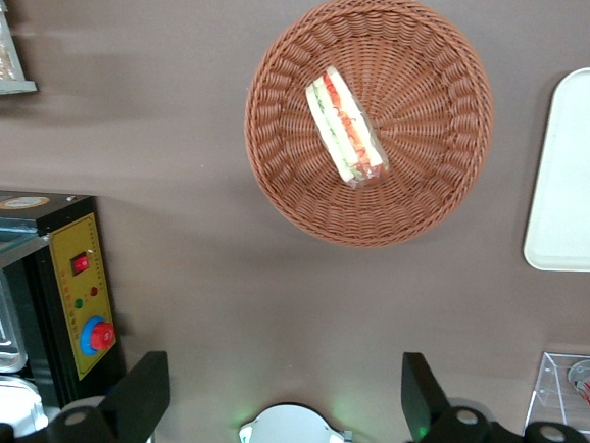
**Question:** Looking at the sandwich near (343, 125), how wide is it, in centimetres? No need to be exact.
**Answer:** 5 centimetres

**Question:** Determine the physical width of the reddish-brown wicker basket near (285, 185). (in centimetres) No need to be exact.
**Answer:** 29 centimetres

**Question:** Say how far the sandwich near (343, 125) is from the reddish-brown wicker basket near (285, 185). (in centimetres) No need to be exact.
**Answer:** 13 centimetres

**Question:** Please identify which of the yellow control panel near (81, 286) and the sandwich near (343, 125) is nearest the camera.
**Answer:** The sandwich

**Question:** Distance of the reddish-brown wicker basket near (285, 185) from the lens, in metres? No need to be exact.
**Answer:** 0.53 metres

